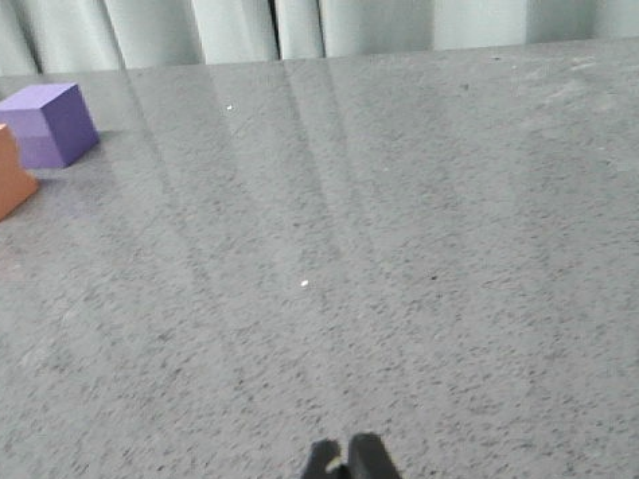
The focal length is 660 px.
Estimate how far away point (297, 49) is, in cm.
77.6
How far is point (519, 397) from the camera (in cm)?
32.1
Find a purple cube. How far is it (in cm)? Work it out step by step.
Pixel: (47, 117)
Edge pixels: (28, 86), (67, 164)
Span in pixels = √((67 - 28)² + (164 - 86)²) = 87 px
Actual span ≈ 8.7 cm
Distance from the camera = focal length · actual span / span in pixels = 660 · 8.7 / 87 = 66.0 cm
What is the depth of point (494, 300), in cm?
38.1
